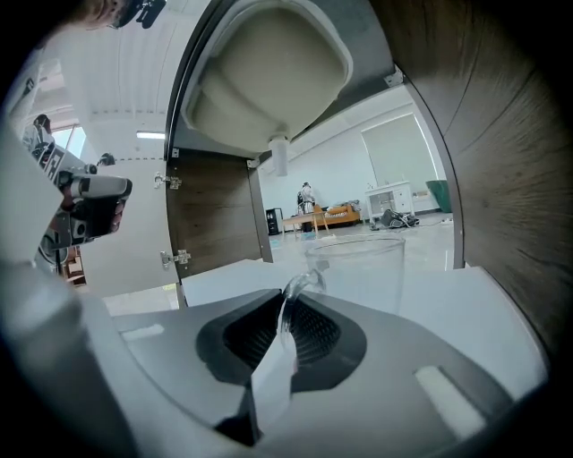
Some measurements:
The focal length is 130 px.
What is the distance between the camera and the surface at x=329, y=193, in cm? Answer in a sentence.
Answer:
Seen from the camera, the surface at x=329, y=193 lies at a depth of 405.9 centimeters.
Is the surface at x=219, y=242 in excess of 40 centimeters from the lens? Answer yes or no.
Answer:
yes
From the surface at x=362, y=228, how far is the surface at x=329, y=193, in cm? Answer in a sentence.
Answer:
The vector from the surface at x=362, y=228 to the surface at x=329, y=193 has a length of 192.2 centimeters.
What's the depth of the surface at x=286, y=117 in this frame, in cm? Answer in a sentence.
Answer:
The surface at x=286, y=117 is at a depth of 28.1 centimeters.
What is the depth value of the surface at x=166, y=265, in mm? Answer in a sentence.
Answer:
From the lens, the surface at x=166, y=265 is about 360 millimeters away.
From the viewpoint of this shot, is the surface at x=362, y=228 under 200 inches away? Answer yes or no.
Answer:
yes
